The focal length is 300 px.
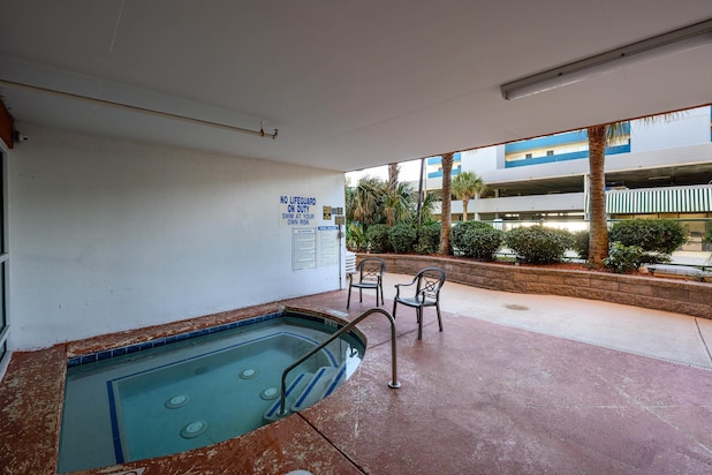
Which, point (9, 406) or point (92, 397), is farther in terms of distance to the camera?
point (92, 397)

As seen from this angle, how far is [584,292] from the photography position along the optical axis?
5449 mm

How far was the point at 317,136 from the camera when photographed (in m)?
4.01

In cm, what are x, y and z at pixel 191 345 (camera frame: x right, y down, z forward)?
(-223, 146, 408)

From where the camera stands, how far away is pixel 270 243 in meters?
5.42

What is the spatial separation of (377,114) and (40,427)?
3.82 m

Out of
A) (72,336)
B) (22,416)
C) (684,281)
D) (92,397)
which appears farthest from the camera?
(684,281)

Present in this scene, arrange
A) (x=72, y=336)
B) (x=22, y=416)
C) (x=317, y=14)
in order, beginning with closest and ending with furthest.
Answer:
(x=317, y=14) < (x=22, y=416) < (x=72, y=336)

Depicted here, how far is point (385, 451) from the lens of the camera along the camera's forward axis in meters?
1.88

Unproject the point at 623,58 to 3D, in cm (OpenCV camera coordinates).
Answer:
(190, -128, 217)

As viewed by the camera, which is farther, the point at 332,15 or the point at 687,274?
the point at 687,274

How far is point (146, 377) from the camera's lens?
335 centimetres

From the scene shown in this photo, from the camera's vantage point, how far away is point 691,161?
11118 millimetres

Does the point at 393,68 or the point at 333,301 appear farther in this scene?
the point at 333,301

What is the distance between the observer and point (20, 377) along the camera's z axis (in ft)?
9.04

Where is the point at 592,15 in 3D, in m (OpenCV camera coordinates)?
(1.39, -1.31, 1.79)

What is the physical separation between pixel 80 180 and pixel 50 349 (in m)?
2.00

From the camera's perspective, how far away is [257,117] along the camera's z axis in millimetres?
3291

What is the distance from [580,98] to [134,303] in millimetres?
5715

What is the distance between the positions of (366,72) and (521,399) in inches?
113

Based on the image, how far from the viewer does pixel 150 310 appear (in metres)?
4.19

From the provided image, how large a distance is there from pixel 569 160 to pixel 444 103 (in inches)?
579

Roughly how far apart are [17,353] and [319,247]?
4267mm
